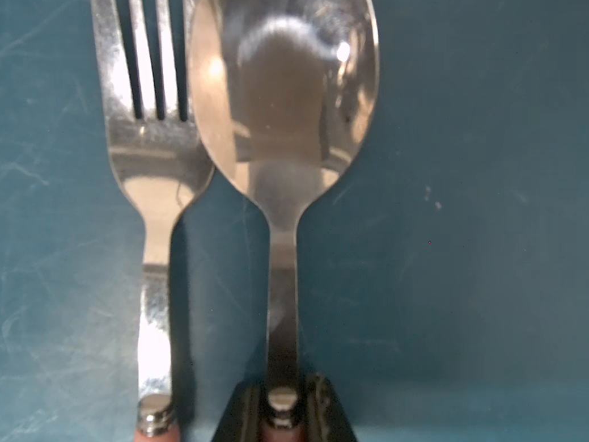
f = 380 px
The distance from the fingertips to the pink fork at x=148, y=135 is 70 millimetres.
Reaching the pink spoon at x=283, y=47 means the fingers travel 1 millimetre left, 77 millimetres up and 14 millimetres forward.
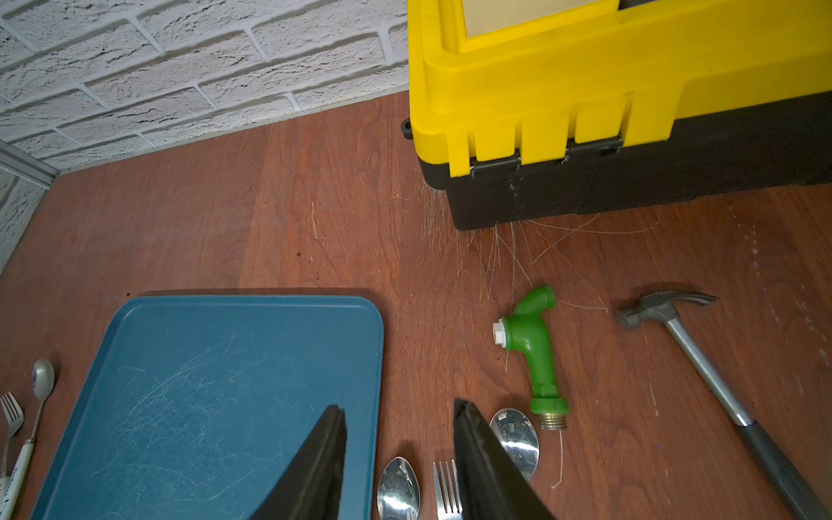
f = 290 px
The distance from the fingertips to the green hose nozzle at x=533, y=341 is 169 millimetres.
